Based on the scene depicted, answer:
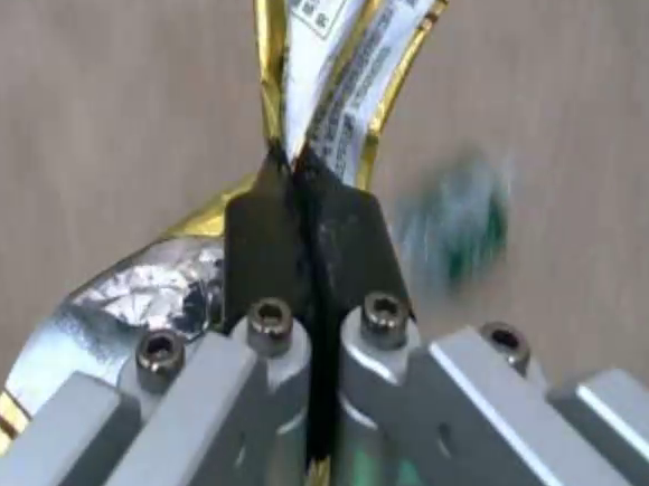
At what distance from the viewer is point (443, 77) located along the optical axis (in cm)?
54.8

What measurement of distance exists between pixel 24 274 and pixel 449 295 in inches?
12.96

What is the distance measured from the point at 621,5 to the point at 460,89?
22.1 cm

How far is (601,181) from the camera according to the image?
50.3cm

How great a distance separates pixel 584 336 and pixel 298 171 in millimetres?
352

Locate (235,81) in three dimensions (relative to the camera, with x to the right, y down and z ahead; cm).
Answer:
(-8.8, -12.0, 52.3)

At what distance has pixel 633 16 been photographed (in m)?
0.618

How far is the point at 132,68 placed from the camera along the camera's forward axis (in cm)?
51.7

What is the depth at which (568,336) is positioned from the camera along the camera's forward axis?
1.409 feet

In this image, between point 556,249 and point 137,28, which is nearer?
point 556,249

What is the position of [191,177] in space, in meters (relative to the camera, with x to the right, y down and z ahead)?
(-0.116, -0.043, 0.463)

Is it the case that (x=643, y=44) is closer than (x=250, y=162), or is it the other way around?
(x=250, y=162)

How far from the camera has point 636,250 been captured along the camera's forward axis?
0.472 m

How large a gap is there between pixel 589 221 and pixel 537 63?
0.149m

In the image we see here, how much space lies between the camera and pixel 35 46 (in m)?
0.521

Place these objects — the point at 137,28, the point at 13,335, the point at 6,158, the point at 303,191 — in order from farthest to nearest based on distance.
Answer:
the point at 137,28, the point at 6,158, the point at 13,335, the point at 303,191

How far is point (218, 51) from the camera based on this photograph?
54.0 cm

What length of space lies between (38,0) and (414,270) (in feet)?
1.519

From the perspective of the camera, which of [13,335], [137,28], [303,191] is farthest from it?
[137,28]

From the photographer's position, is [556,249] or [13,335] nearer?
[13,335]

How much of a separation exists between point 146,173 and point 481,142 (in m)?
0.301

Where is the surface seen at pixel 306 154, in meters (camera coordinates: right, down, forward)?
(-0.005, -0.018, 0.147)

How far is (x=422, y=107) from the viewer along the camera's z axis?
1.726 ft
